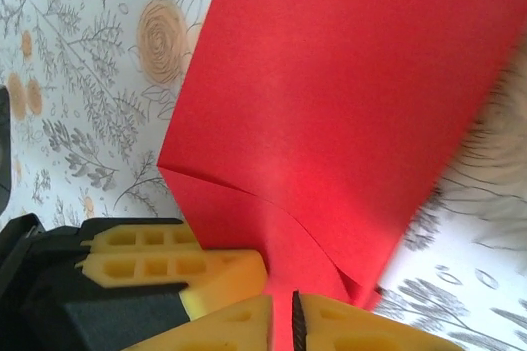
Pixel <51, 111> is 0 mm above the table.
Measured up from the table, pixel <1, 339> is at 89 mm.
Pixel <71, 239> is 58 mm above the table.
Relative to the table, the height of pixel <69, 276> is 68 mm.
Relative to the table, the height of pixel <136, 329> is 58 mm.
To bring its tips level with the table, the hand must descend 47 mm.
